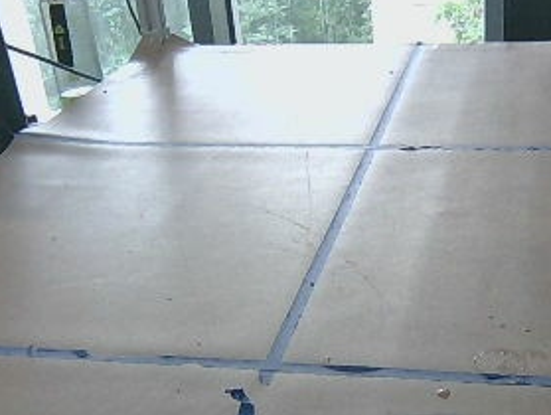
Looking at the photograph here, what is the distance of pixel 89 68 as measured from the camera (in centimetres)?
138.1

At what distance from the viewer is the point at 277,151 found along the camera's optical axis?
3.172 ft

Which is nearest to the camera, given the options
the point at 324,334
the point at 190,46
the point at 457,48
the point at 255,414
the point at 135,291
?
the point at 255,414

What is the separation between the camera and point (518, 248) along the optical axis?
2.371ft

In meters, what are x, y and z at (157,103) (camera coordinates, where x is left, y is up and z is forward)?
(0.142, 0.124, 1.153)

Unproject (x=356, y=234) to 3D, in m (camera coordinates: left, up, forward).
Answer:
(-0.068, -0.022, 0.774)

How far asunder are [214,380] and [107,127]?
0.554 m

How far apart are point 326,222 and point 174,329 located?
7.68 inches

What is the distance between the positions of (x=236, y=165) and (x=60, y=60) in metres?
0.517

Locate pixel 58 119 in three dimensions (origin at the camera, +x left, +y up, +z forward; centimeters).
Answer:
(25.4, 10.1, 112.9)

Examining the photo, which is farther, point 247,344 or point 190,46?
point 190,46

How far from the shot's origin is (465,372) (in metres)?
0.574

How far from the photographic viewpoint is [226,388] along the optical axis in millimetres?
588

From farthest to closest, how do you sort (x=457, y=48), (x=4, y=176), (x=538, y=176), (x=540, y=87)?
(x=457, y=48) → (x=540, y=87) → (x=4, y=176) → (x=538, y=176)

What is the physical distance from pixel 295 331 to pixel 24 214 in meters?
0.346

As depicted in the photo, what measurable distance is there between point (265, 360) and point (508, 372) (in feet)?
0.529

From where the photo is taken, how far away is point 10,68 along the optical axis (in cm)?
112.8

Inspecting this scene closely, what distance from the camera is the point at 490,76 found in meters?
1.144

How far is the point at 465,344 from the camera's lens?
0.603 m

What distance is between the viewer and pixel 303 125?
3.403 feet

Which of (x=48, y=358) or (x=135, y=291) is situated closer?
(x=48, y=358)

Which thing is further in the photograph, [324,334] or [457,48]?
[457,48]

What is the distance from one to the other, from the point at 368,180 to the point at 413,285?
0.208 m
